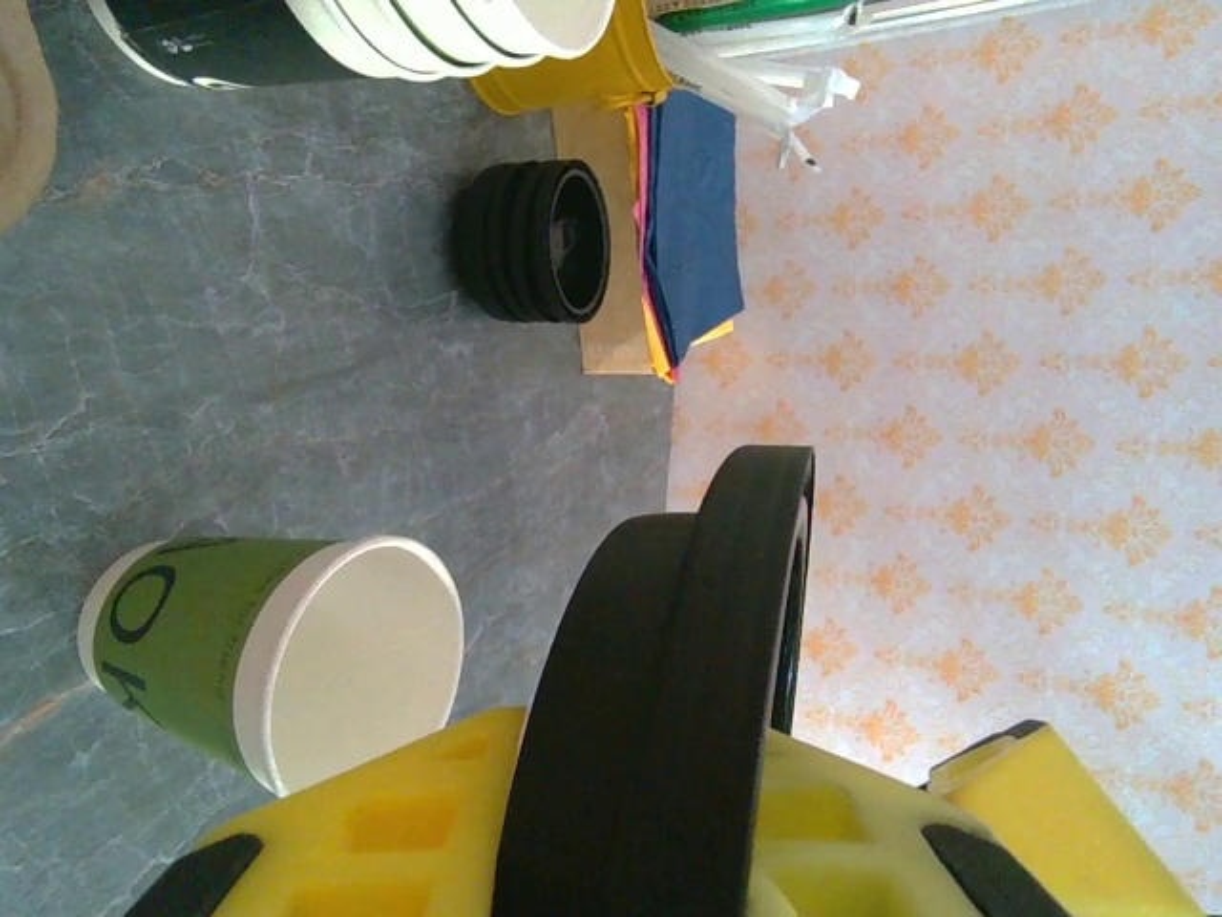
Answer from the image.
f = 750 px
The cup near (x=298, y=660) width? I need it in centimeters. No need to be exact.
8
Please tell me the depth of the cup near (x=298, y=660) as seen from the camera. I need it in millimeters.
217
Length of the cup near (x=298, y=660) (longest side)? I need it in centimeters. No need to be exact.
13
